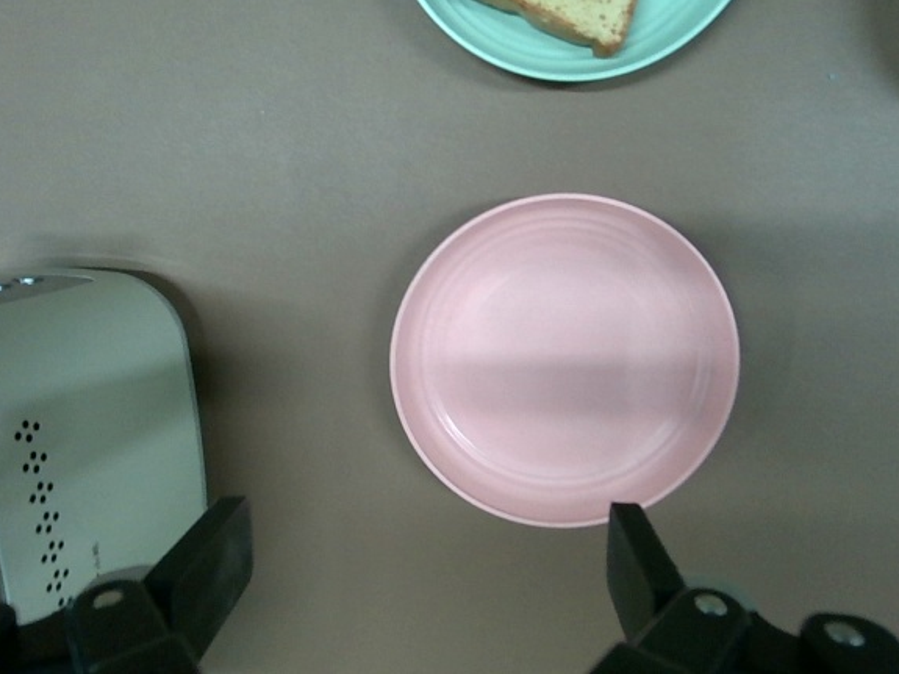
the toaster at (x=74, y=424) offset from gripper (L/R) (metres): 0.163 left
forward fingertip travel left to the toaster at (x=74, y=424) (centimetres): 9.9
